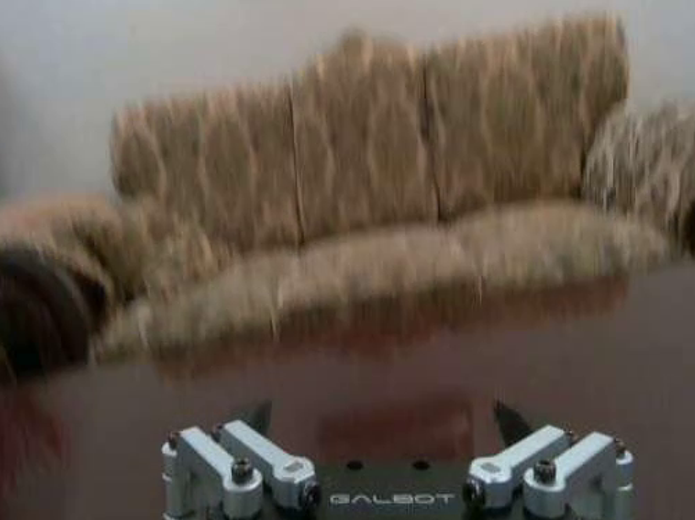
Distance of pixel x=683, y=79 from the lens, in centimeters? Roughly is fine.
195
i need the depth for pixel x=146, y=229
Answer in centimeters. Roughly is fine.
148
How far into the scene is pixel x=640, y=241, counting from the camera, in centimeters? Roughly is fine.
114
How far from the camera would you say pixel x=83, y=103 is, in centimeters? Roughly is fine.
208
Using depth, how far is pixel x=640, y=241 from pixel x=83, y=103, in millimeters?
2238
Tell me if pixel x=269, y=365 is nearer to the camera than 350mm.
no
